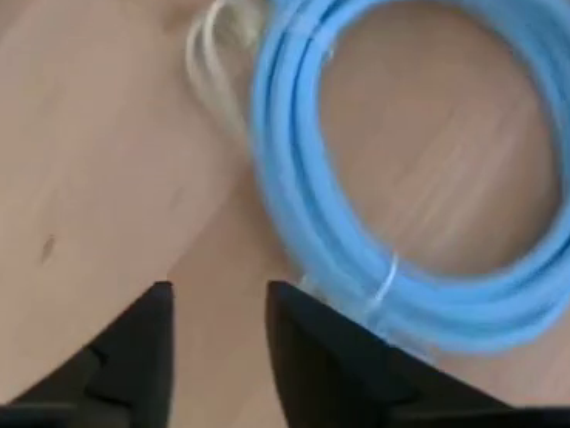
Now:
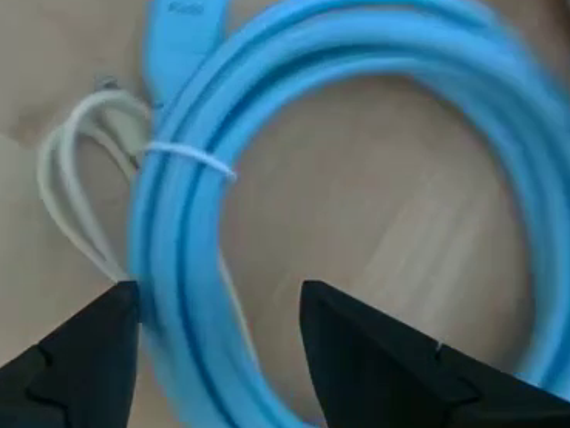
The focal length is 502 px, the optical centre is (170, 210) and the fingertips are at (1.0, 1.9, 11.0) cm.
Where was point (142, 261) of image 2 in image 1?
[264, 110]
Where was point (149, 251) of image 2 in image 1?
[269, 102]
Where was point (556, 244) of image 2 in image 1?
out of view
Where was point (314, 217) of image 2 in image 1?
[384, 113]
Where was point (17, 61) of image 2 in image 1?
out of view
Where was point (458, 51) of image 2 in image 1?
out of view
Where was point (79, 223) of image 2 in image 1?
[215, 86]
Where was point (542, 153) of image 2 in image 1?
[569, 64]
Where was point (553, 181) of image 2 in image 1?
out of view
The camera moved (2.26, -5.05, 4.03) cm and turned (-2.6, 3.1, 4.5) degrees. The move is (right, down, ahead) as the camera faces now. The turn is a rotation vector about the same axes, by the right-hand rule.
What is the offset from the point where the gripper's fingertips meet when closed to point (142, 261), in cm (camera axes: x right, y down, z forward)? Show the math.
Same point in image 1: (264, 110)
Lens distortion: small
Corrected for the turn = (264, 110) rotated by (2.6, -3.1, -4.5) degrees = (228, 81)
Disparity in y = 81 - 261 = -180 px
Pixels from centre = 81 - 210 = -129 px
Depth = (focal length · move down - pixels from centre · move ahead) / disparity = (502 · (-5.05) - (-129) · 4.03) / (-180) = (-2535.1 - (-519.87)) / (-180) = -2015.23 / (-180) = 11.2 cm
Right of the camera = (x - centre x) · depth / focal length = (142 - 170) · 11.2 / 502 = -0.6 cm
Down from the camera = (y - centre y) · depth / focal length = (261 - 210) · 11.2 / 502 = 1.1 cm
From the fingertips = (right, down, depth) - fingertips = (-0.6, 1.1, 11.2) - (1.0, 1.9, 11.0) = (-1.6, -0.8, 0.2) cm
Between the fingers? yes
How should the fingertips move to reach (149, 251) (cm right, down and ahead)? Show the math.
Same point in image 1: (269, 102)
Lens distortion: small
Corrected for the turn = (269, 102) rotated by (2.6, -3.1, -4.5) degrees = (232, 73)
Disparity in y = 73 - 251 = -178 px
Pixels from centre = 73 - 210 = -137 px
Depth = (focal length · move down - pixels from centre · move ahead) / disparity = (502 · (-5.05) - (-137) · 4.03) / (-178) = (-2535.1 - (-552.11)) / (-178) = -1982.99 / (-178) = 11.1 cm
Right of the camera = (x - centre x) · depth / focal length = (149 - 170) · 11.1 / 502 = -0.5 cm
Down from the camera = (y - centre y) · depth / focal length = (251 - 210) · 11.1 / 502 = 0.9 cm
From the fingertips = (right, down, depth) - fingertips = (-0.5, 0.9, 11.1) - (1.0, 1.9, 11.0) = (-1.5, -1.0, 0.1) cm
Between the fingers? maybe
